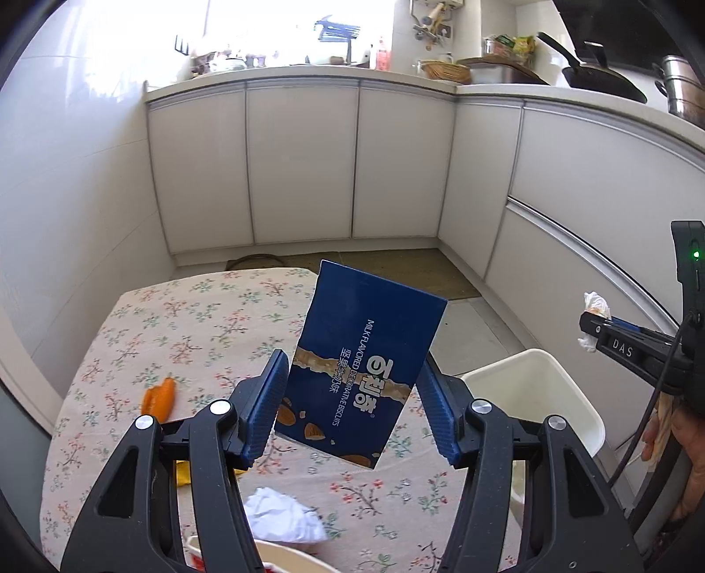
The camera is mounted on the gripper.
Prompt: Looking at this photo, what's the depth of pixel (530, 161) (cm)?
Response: 58.7

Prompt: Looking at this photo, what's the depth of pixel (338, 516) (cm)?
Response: 19.8

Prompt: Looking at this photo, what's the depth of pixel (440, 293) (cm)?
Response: 97.5

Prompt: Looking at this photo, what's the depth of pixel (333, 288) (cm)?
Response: 10.9

